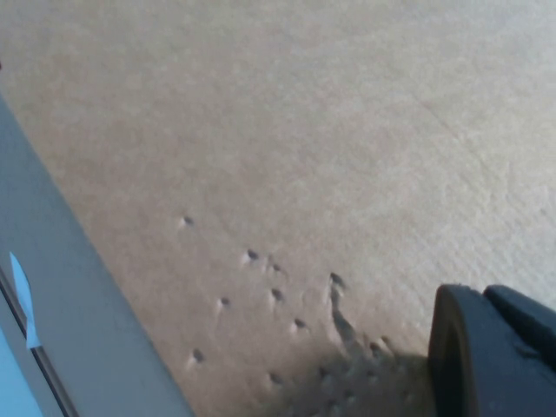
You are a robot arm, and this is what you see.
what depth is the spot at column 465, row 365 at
8.5 centimeters.
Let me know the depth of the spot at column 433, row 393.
11.3 centimeters.
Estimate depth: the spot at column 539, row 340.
9.0 centimeters.
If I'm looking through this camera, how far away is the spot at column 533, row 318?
9.7 centimeters.
